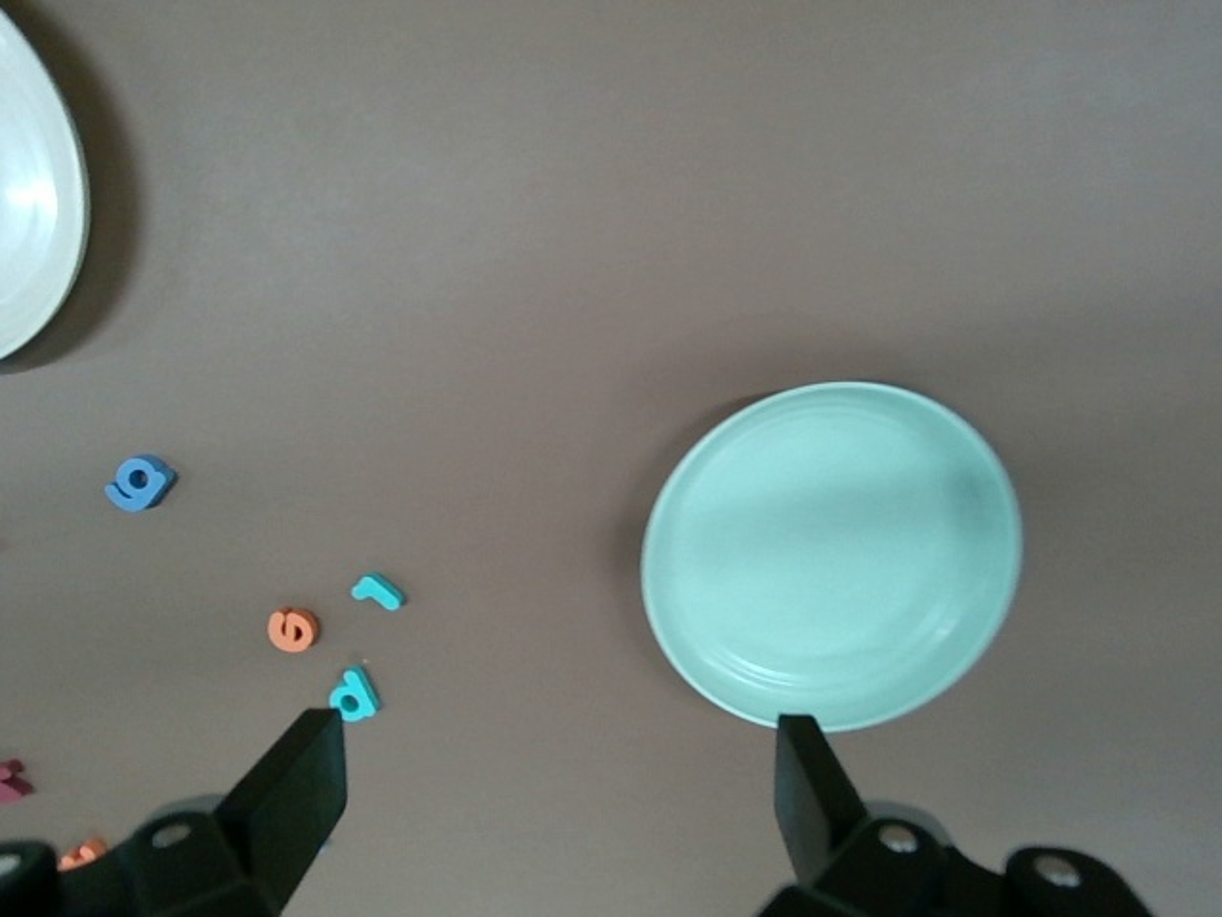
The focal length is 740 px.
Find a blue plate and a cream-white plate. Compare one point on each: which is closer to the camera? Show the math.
Blue plate: pixel (833, 558), depth: about 41.0 cm
Cream-white plate: pixel (44, 190), depth: about 35.9 cm
Comparison: 35.9 < 41.0
Answer: cream-white plate
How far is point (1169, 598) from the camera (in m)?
0.42
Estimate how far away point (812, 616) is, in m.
0.42
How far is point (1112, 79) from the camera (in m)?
0.35
